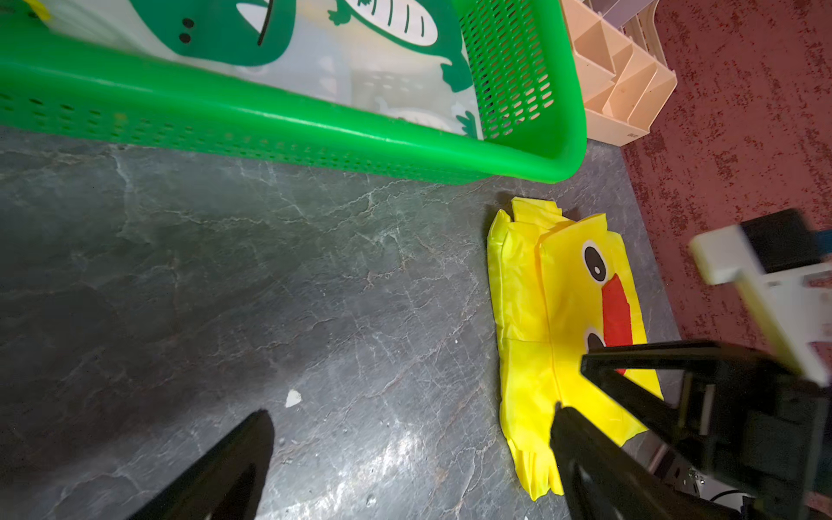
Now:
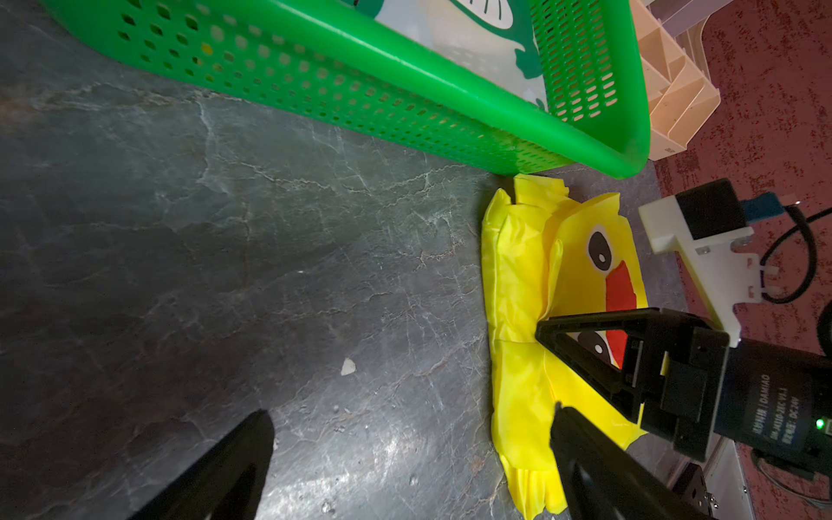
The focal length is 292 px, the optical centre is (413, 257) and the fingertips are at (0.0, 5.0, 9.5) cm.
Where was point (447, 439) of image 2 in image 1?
[405, 455]
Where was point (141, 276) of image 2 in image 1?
[60, 338]
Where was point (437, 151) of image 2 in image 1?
[379, 172]
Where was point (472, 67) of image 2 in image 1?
[394, 93]
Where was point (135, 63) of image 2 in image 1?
[41, 129]
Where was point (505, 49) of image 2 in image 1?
[430, 66]
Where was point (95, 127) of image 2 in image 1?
[2, 195]
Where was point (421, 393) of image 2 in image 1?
[375, 413]
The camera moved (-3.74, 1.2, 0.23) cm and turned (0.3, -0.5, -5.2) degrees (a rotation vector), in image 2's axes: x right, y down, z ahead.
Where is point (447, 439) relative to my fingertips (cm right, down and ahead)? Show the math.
Same point in image 1: (405, 455)
Lens distortion: small
Corrected for the turn = (405, 455) rotated by (-0.3, 0.5, 5.2) degrees = (389, 456)
Disparity in x = 389 - 447 = -58 px
Pixels from centre = 389 - 413 = -24 px
Depth = (focal length × move right - pixels from centre × move ahead) / disparity = (292 × (-3.74) - (-24) × 0.23) / (-58) = (-1092.08 - (-5.52)) / (-58) = -1086.56 / (-58) = 18.7 cm
Right of the camera ≈ 2.2 cm
Down from the camera ≈ 11.0 cm
Offset = (right, down, depth) - fingertips = (2.2, 11.0, 18.7) - (0.0, 5.0, 9.5) = (2.2, 6.0, 9.2) cm
Between the fingers? no
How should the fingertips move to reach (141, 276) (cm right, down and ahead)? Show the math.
Same point in image 1: (60, 338)
Lens distortion: small
Corrected for the turn = (60, 338) rotated by (-0.3, 0.5, 5.2) degrees = (60, 307)
Disparity in x = 60 - 141 = -81 px
Pixels from centre = 60 - 413 = -353 px
Depth = (focal length × move right - pixels from centre × move ahead) / disparity = (292 × (-3.74) - (-353) × 0.23) / (-81) = (-1092.08 - (-81.19)) / (-81) = -1010.89 / (-81) = 12.5 cm
Right of the camera = (x - centre x) × depth / focal length = (141 - 413) × 12.5 / 292 = -11.6 cm
Down from the camera = (y - centre y) × depth / focal length = (276 - 257) × 12.5 / 292 = 0.8 cm
Offset = (right, down, depth) - fingertips = (-11.6, 0.8, 12.5) - (0.0, 5.0, 9.5) = (-11.6, -4.2, 3.0) cm
Between the fingers? no
